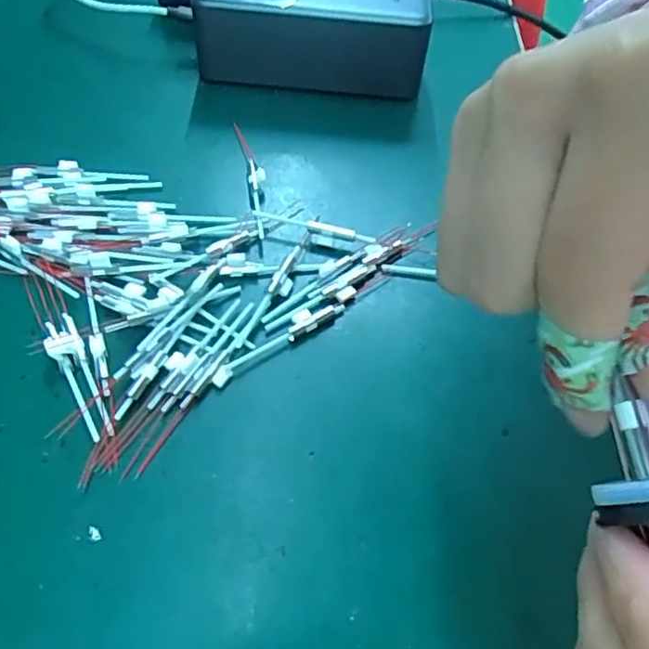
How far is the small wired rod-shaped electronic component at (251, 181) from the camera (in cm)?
32.5
